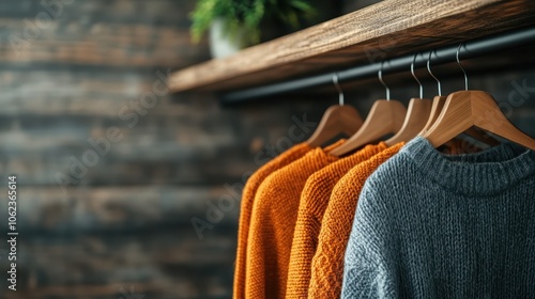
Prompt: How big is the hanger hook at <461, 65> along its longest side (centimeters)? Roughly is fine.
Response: Approx. 9 centimetres.

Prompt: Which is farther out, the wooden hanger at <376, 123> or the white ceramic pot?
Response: The white ceramic pot.

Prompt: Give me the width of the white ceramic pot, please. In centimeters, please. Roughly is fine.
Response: Approx. 10 centimetres.

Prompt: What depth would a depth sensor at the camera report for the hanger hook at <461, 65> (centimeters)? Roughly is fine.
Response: Approx. 230 centimetres.

